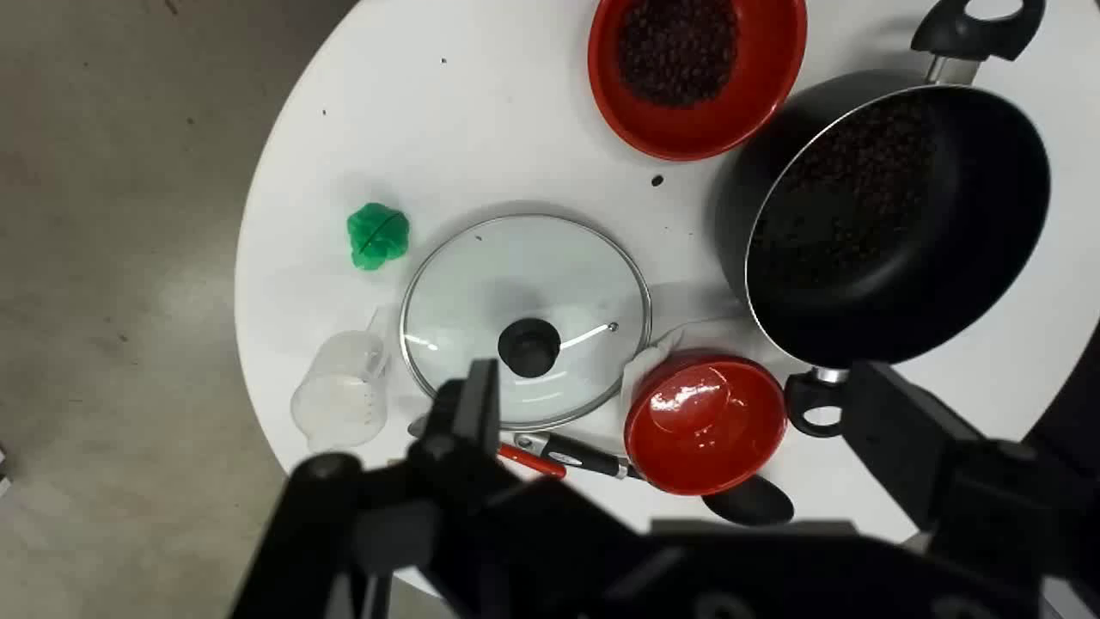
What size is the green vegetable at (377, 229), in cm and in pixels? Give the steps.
Actual size ~ 5.3 cm
Edges: (374, 203), (383, 264)
Size in the image = sqrt((383 - 374)**2 + (264 - 203)**2) = 62 px
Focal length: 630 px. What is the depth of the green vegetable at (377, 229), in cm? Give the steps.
Distance = focal length * actual size / size in the image = 630 * 5.3 / 62 = 53.9 cm
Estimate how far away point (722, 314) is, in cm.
64.4
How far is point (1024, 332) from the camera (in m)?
0.689
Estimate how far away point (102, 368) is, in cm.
142.2
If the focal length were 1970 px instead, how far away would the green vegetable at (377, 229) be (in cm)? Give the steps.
Distance = focal length * actual size / size in the image = 1970 * 5.3 / 62 = 168.4 cm
